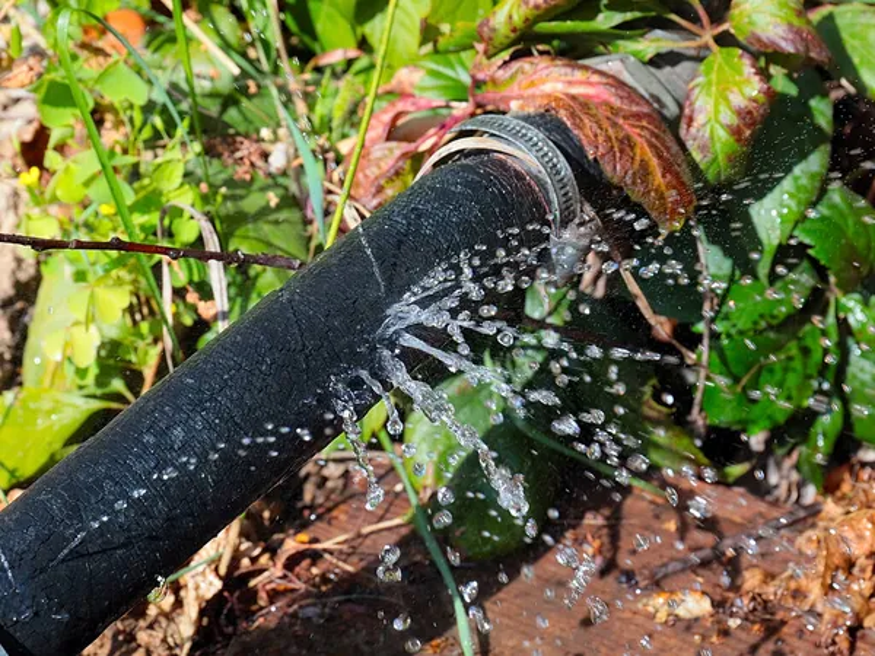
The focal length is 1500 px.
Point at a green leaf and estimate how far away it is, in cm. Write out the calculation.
Pixel: (776, 177)
Edges: (737, 268), (818, 75)
Apparent size = √((818 − 737)² + (268 − 75)²) = 209 px
Actual size ≈ 6.8 cm
Depth = focal length × actual size / apparent size = 1500 × 6.8 / 209 = 48.8 cm
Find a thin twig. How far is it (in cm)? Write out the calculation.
Pixel: (705, 340)
Edges: (700, 232), (700, 436)
Apparent size = 436 − 232 = 204 px
Actual size ≈ 7.1 cm
Depth = focal length × actual size / apparent size = 1500 × 7.1 / 204 = 52.2 cm
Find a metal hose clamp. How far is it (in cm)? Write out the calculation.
Pixel: (525, 153)
Edges: (460, 124), (579, 196)
Apparent size = √((579 − 460)² + (196 − 124)²) = 139 px
Actual size ≈ 4.0 cm
Depth = focal length × actual size / apparent size = 1500 × 4.0 / 139 = 43.2 cm
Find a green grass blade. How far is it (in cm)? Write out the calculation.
Pixel: (107, 165)
Edges: (60, 13), (177, 357)
Apparent size = √((177 − 60)² + (357 − 13)²) = 363 px
Actual size ≈ 10.8 cm
Depth = focal length × actual size / apparent size = 1500 × 10.8 / 363 = 44.6 cm
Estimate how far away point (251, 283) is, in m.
0.513
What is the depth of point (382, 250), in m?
0.392
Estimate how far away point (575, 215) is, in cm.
43.3
